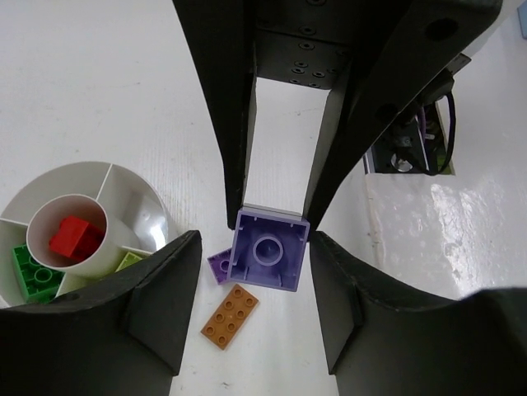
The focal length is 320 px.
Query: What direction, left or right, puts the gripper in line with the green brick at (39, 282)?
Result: left
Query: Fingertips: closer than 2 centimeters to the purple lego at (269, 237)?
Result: yes
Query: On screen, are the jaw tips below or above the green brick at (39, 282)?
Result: above
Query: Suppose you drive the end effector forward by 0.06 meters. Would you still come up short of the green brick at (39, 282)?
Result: no
